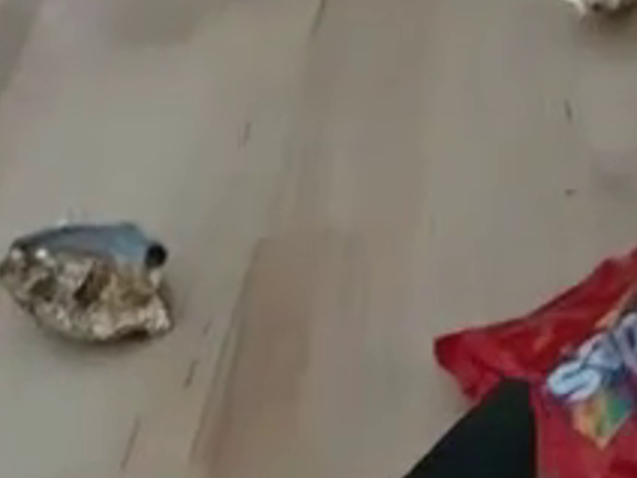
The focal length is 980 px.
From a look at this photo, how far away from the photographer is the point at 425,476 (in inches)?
3.15

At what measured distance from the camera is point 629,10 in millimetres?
303

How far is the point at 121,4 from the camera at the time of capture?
395 millimetres

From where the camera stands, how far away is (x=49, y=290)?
0.261 m

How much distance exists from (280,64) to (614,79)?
114 millimetres

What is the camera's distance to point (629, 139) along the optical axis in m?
0.261

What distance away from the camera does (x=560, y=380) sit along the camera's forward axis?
191 mm

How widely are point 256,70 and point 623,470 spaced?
205 millimetres

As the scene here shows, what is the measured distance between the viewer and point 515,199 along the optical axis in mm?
258

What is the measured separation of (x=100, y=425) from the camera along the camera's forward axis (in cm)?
24.5

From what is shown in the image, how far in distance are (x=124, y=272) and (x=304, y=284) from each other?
0.151 ft

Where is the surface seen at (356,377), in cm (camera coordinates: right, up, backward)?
(1.0, -3.3, -23.1)

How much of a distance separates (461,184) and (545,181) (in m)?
0.024

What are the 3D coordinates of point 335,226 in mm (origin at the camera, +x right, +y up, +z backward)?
(6, 3, -271)

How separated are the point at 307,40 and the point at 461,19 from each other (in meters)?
0.054

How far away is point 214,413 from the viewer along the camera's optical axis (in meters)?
0.237

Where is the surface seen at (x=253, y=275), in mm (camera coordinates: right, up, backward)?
(-16, -10, -267)
